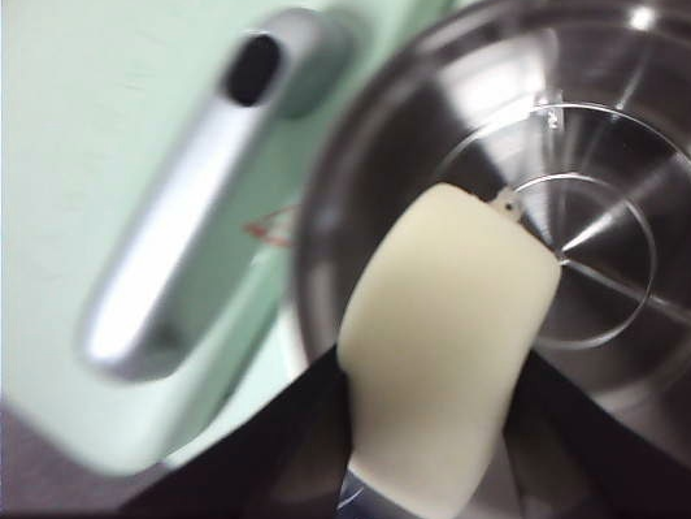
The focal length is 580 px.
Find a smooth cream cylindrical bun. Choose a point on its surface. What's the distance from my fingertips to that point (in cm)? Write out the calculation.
Where the fingertips would meet: pixel (430, 353), depth ≈ 12.3 cm
Smooth cream cylindrical bun: pixel (448, 305), depth ≈ 9.8 cm
Ahead = object depth - fingertip depth = 9.8 - 12.3 = -2.5 cm
Right of the fingertips ≈ 0.3 cm
Down from the fingertips ≈ -1.4 cm
Total distance = √(ahead² + right² + down²) = √((-2.5)² + 0.3² + (-1.4)²) = 2.9 cm
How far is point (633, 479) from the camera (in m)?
0.071
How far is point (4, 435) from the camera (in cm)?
33.7
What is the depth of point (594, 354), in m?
0.215
